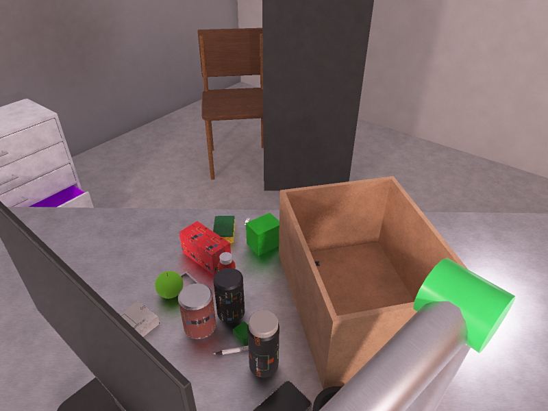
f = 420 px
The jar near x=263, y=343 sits 81 centimeters from the camera.
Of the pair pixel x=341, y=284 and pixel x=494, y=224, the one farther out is pixel x=494, y=224.
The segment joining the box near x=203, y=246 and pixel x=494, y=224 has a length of 87 centimeters.
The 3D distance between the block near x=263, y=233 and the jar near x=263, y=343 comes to 38 centimeters.
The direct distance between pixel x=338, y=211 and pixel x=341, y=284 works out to 19 centimeters.
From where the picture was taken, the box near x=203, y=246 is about 109 centimeters away.
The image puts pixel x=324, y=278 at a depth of 110 centimeters.
